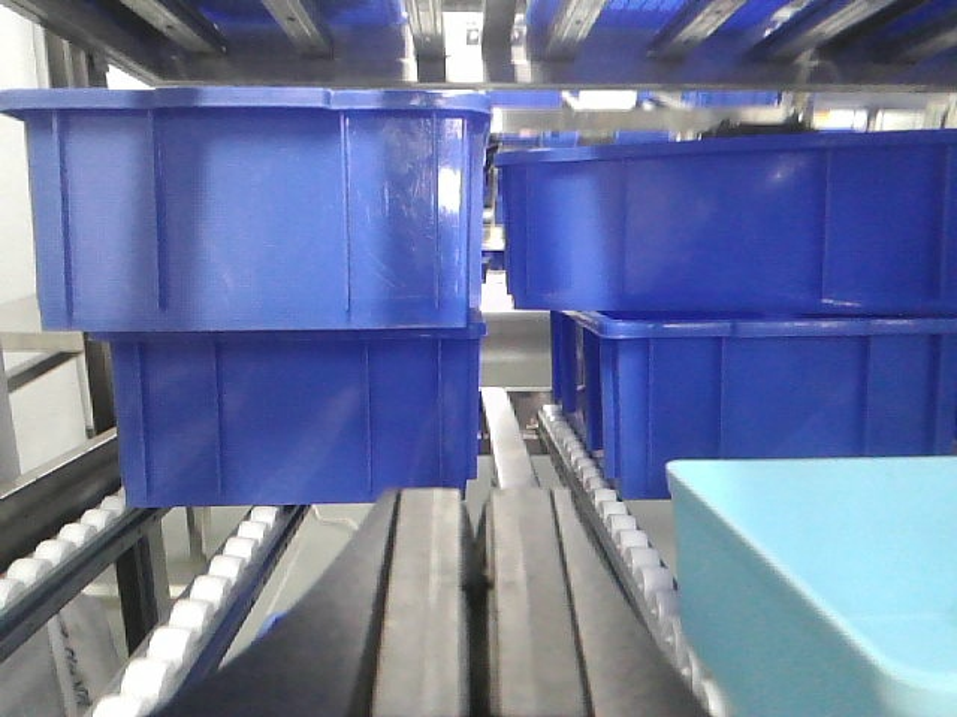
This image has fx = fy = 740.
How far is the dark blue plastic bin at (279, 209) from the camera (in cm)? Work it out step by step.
Real span ≈ 33.3 cm
Opposite edges: (35, 209), (480, 209)
Apparent span = 480 - 35 = 445 px
Depth = focal length × real span / apparent span = 740 × 33.3 / 445 = 55.4 cm
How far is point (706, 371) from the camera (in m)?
0.691
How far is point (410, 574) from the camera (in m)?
0.089
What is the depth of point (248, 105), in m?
0.529
